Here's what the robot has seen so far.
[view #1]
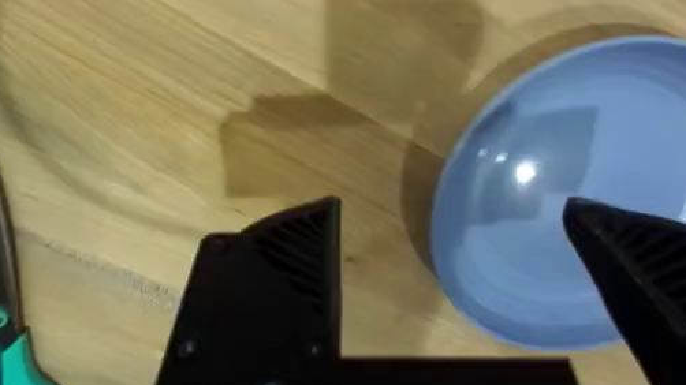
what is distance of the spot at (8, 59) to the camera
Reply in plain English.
Looking through the camera, the spot at (8, 59) is about 22.0 cm away.
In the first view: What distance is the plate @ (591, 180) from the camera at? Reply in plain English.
The picture puts the plate @ (591, 180) at a depth of 27.1 cm.
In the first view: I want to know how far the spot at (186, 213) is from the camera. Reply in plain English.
The camera sees the spot at (186, 213) at a depth of 25.8 cm.
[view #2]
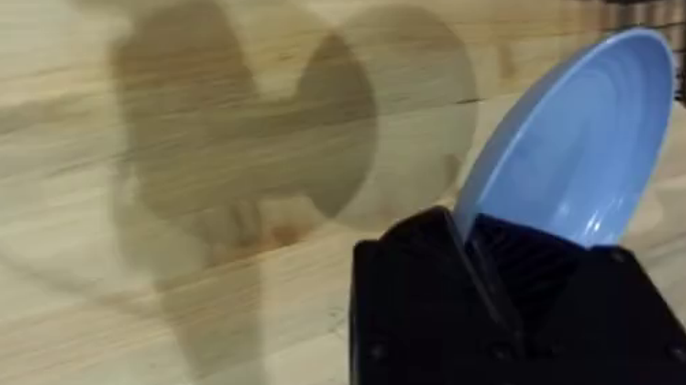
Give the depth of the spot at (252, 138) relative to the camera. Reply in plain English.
The distance from the camera to the spot at (252, 138) is 37.1 cm.
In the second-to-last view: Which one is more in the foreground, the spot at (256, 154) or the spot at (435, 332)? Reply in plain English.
Of the spot at (256, 154) and the spot at (435, 332), the lower depth value goes to the spot at (256, 154).
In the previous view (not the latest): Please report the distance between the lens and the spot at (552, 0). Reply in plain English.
The distance from the camera to the spot at (552, 0) is 23.1 cm.
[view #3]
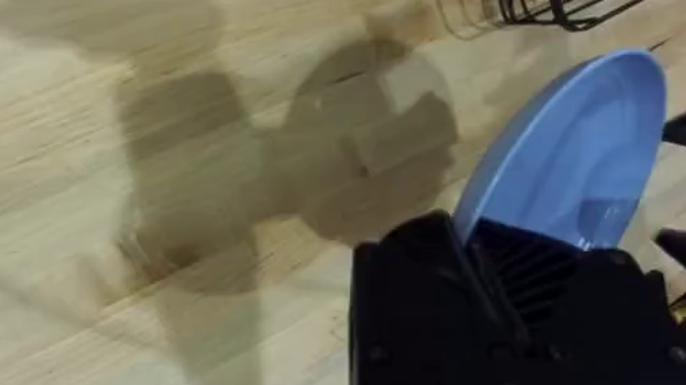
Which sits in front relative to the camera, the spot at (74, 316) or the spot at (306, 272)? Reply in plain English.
Looking at the spot at (74, 316) and the spot at (306, 272), what sits nearer the lens is the spot at (74, 316).
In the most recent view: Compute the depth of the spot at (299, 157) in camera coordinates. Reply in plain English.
Measured from the camera, the spot at (299, 157) is 42.2 cm away.
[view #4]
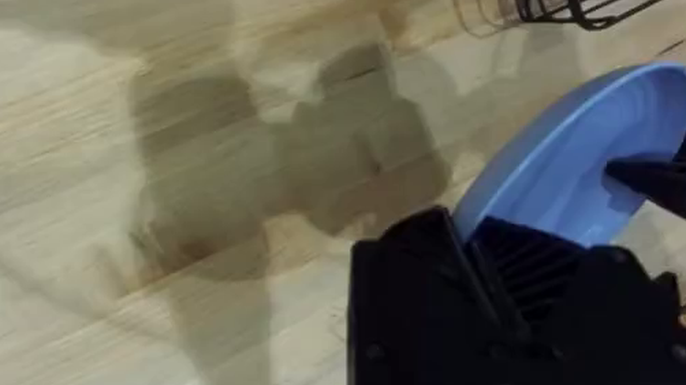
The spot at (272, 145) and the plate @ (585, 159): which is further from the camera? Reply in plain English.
In this photo, of the spot at (272, 145) and the plate @ (585, 159), the more distant one is the spot at (272, 145).
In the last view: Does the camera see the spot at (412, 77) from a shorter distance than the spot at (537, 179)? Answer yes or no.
no
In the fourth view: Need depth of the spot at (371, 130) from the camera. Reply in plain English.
The distance from the camera to the spot at (371, 130) is 44.2 cm.
